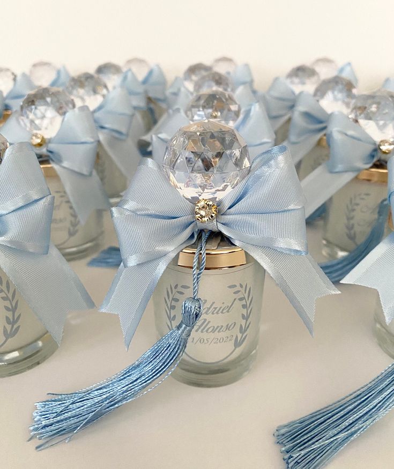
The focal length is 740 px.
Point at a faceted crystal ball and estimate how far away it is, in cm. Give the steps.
Pixel: (206, 160)
Endpoints: (164, 171), (247, 149)
Span in the image = √((247 - 164)² + (171 - 149)²) = 86 px
True span ≈ 4.1 cm
Depth = focal length · true span / span in the image = 740 · 4.1 / 86 = 35.3 cm
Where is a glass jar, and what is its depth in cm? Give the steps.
Pixel: (219, 313)
Endpoints: (214, 386), (215, 236)
Span in the image = √((215 - 214)² + (386 - 236)²) = 150 px
True span ≈ 7.4 cm
Depth = focal length · true span / span in the image = 740 · 7.4 / 150 = 36.5 cm
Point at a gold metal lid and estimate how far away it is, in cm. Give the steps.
Pixel: (215, 254)
Endpoints: (178, 256), (244, 253)
Span in the image = √((244 - 178)² + (256 - 253)²) = 66 px
True span ≈ 3.1 cm
Depth = focal length · true span / span in the image = 740 · 3.1 / 66 = 34.8 cm
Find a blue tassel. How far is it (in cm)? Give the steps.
Pixel: (123, 382)
Endpoints: (36, 448), (208, 235)
Span in the image = √((208 - 36)² + (448 - 235)²) = 274 px
True span ≈ 13.2 cm
Depth = focal length · true span / span in the image = 740 · 13.2 / 274 = 35.6 cm
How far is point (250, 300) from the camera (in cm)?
36.9
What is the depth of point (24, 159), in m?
0.368
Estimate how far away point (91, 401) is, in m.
0.359
